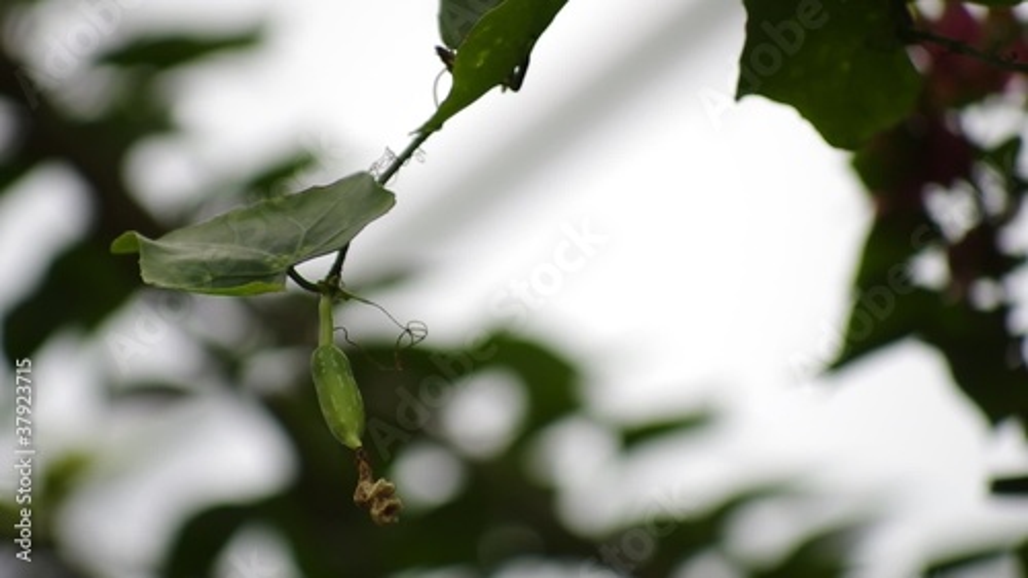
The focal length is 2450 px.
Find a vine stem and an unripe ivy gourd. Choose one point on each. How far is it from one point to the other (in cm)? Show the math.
Vine stem: at (381, 182), depth ≈ 61.2 cm
Unripe ivy gourd: at (336, 383), depth ≈ 62.2 cm
Difference in the image plane ≈ 5.2 cm
Depth difference = 62.2 − 61.2 = 1.0 cm
Distance = √(difference in the image plane² + depth difference²) = √(5.2² + 1.0²) = 5.3 cm
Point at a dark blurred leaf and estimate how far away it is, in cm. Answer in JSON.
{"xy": [175, 50], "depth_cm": 126.1}
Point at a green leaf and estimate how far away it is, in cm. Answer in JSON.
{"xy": [260, 239], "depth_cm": 62.3}
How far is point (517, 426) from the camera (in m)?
1.225
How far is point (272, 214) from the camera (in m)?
0.630
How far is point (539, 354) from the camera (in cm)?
123.3
